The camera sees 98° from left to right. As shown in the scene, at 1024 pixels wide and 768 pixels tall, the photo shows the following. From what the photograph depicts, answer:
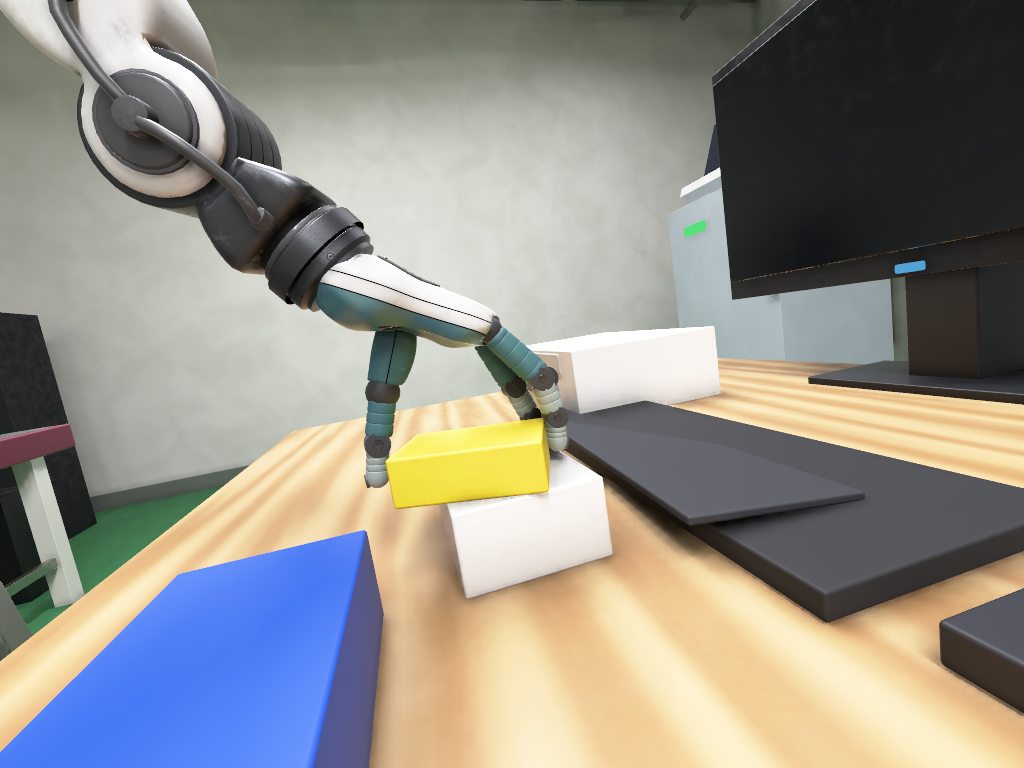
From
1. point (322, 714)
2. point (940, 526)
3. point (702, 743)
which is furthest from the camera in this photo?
point (940, 526)

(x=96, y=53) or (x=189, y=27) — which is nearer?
(x=96, y=53)

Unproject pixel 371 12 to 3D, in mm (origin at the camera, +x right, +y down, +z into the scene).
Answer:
(-1131, -2990, 3569)

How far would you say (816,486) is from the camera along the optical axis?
267 mm

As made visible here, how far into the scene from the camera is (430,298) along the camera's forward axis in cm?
25.7

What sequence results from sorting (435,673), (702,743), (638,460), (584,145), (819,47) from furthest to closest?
(584,145) → (819,47) → (638,460) → (435,673) → (702,743)

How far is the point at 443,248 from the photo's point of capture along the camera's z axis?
386.0 centimetres

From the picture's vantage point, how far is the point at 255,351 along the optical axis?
3.584 meters

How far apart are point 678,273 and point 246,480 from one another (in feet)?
7.936

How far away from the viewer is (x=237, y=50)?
3376mm

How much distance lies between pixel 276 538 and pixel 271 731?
292 millimetres

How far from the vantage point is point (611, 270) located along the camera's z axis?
4245 millimetres

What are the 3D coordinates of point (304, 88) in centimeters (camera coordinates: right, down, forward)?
(-163.9, -233.5, 350.4)

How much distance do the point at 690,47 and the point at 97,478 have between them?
6.333 m

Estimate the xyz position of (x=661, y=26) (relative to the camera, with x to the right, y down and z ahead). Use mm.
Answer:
(1399, -3346, 4151)

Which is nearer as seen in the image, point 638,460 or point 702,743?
point 702,743

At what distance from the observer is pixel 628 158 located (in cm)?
418.7

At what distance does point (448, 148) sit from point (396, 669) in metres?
4.219

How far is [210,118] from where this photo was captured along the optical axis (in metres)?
0.214

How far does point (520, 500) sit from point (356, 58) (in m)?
4.457

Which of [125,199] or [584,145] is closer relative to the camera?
[125,199]

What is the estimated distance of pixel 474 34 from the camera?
376.8 centimetres

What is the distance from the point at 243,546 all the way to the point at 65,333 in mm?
4267
